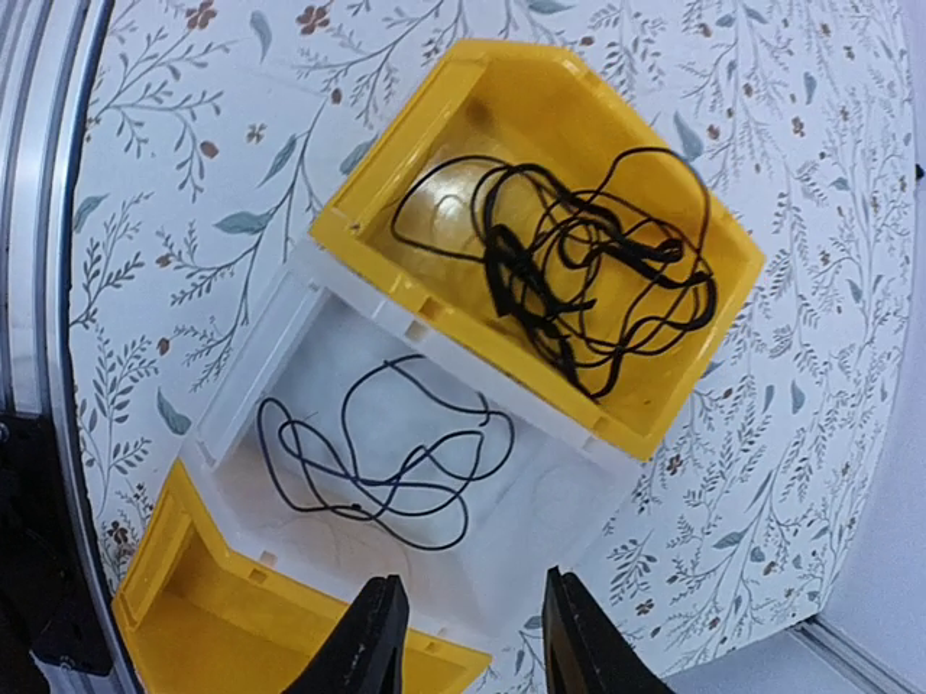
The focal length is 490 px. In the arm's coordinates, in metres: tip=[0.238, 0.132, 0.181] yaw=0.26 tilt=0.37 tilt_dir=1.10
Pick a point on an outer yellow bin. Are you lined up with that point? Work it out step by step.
Outer yellow bin: pixel (210, 622)
Spot straight below the gripper: (387, 395)
Gap right in the image ≈ -0.125 m
Gap up in the image ≈ -0.139 m
Image right, in the arm's axes = (cos(yaw), sin(yaw)) = (cos(0.26), sin(0.26)) = (0.966, 0.257)
Image up, in the arm's axes = (-sin(yaw), cos(yaw)) = (-0.257, 0.966)
Move = gap right · image right + gap up · image up = -0.125 · (0.966, 0.257) + (-0.139) · (-0.257, 0.966) = (-0.085, -0.166) m
New position = tip + move = (0.238, 0.132) + (-0.085, -0.166) = (0.153, -0.034) m
Distance to move = √((-0.085)² + (-0.166)²) = 0.186 m
Lined up (within 0.02 m)? 0.186 ≥ 0.02, so no
